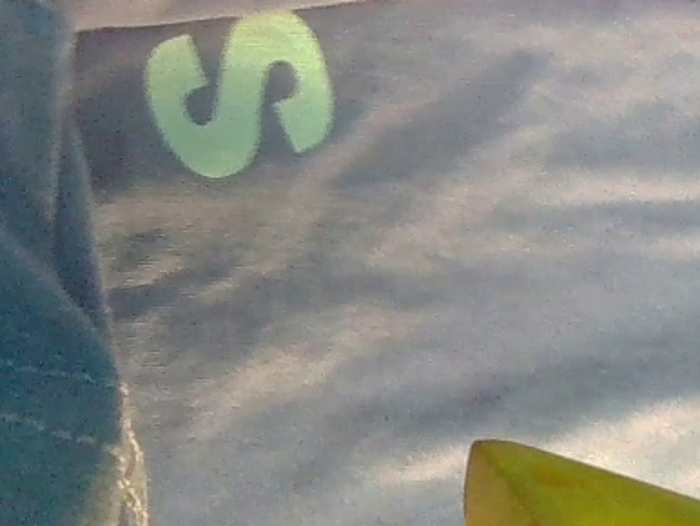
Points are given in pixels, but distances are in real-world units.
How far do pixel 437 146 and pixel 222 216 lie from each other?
0.046 metres

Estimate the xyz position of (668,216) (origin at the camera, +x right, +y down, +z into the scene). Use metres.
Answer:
(0.074, -0.011, 0.170)

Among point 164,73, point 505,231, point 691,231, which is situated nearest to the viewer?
point 164,73

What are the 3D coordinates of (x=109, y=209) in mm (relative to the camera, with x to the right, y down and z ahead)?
(-42, -9, 119)

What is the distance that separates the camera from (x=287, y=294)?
0.442ft

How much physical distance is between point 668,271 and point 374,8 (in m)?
0.094

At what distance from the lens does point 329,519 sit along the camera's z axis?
146mm

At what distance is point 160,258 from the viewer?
124mm

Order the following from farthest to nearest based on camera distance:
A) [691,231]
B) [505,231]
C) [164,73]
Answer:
[691,231] → [505,231] → [164,73]

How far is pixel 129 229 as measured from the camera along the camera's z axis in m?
0.121

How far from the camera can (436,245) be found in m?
0.146

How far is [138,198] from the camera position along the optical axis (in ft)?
0.396

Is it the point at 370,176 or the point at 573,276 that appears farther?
the point at 573,276

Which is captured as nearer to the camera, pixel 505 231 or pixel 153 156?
pixel 153 156

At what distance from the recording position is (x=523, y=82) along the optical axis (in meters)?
0.148

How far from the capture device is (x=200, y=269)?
0.127 meters

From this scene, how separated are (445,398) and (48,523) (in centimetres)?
9.8

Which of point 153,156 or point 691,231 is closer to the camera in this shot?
point 153,156

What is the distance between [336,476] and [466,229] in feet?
0.186

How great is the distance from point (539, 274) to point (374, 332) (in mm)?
40

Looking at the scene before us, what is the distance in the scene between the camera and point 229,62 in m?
0.123

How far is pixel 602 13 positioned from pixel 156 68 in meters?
0.096

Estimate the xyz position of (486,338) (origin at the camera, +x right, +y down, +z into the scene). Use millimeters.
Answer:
(29, 16, 154)
